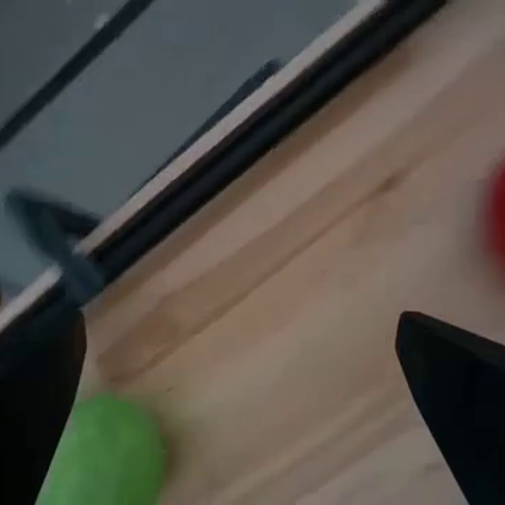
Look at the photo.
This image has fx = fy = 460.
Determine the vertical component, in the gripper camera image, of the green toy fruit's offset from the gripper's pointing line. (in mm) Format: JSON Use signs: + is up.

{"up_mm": -138}

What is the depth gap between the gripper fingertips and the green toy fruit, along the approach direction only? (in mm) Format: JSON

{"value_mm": 96}

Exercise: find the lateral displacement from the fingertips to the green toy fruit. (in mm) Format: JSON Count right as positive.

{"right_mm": -65}

